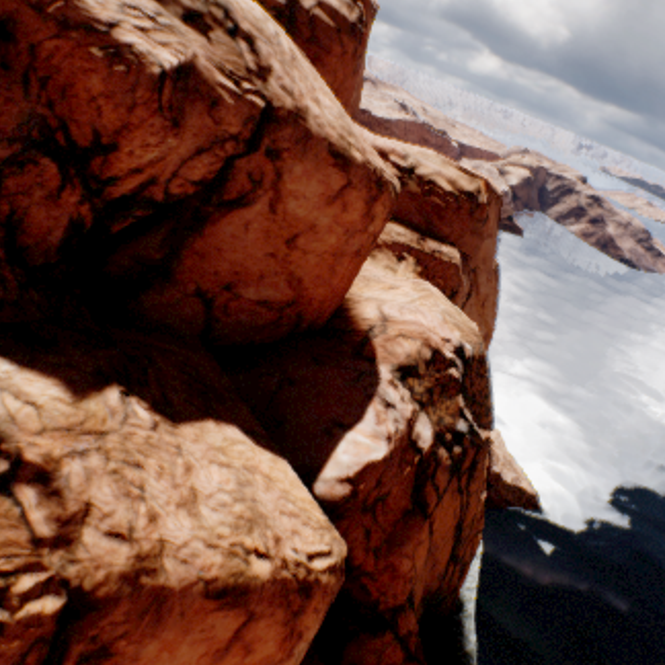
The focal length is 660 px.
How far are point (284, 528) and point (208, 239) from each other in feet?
35.2

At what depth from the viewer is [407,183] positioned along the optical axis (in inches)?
1747

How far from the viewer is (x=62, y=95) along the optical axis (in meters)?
18.5

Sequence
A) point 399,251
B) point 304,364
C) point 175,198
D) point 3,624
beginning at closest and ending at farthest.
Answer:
point 3,624 < point 175,198 < point 304,364 < point 399,251

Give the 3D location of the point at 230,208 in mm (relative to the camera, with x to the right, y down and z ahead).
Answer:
(-3508, -4507, 23936)

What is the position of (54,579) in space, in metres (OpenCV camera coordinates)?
(-5.51, 4.96, 14.32)

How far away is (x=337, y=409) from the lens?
25253 millimetres

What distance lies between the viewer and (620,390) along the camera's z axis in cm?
7206

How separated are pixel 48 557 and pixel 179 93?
13.3 m

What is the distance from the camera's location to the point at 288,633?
1865cm

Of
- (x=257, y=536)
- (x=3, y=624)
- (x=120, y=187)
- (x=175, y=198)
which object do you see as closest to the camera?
(x=3, y=624)

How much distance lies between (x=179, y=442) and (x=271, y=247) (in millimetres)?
9676

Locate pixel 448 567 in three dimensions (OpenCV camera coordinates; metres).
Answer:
(5.97, 11.69, 33.02)

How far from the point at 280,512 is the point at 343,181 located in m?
13.2

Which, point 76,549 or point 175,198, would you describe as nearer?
point 76,549

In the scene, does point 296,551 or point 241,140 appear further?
point 241,140

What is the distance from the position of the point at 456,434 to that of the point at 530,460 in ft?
93.1

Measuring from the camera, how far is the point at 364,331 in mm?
29537

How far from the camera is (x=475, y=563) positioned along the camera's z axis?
4101 cm

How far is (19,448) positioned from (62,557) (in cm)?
243

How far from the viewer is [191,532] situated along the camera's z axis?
16.8m

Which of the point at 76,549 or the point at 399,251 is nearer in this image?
the point at 76,549

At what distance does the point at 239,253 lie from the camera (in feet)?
81.9
